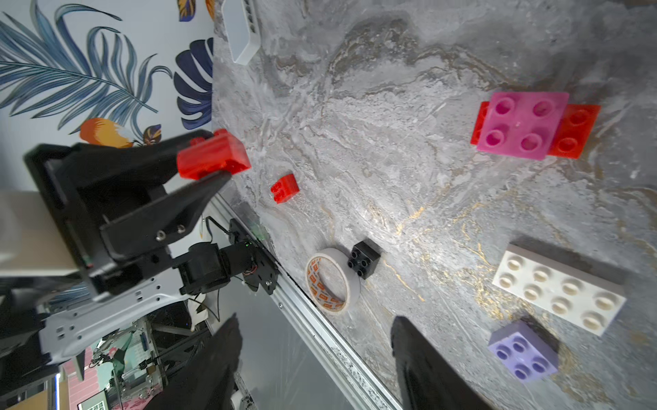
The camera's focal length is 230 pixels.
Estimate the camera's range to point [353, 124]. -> 28.7 centimetres
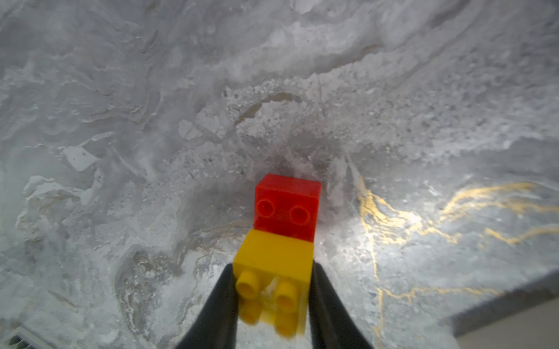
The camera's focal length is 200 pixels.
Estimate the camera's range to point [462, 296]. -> 9.5 centimetres
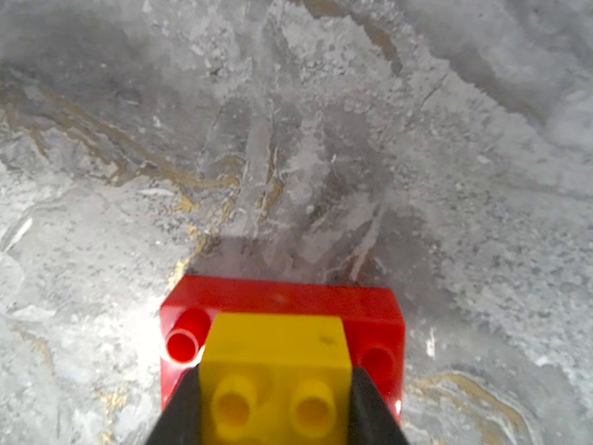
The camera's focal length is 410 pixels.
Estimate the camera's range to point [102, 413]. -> 13.8 centimetres
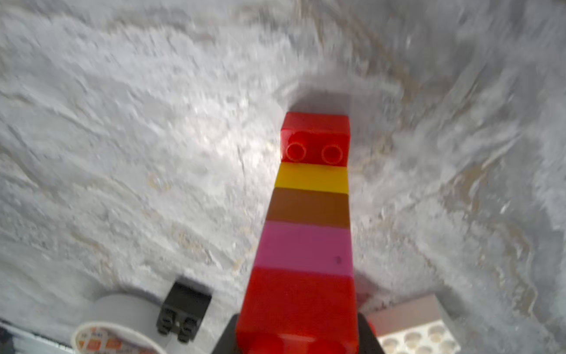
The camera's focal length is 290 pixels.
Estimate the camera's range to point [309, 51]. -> 13.0 centimetres
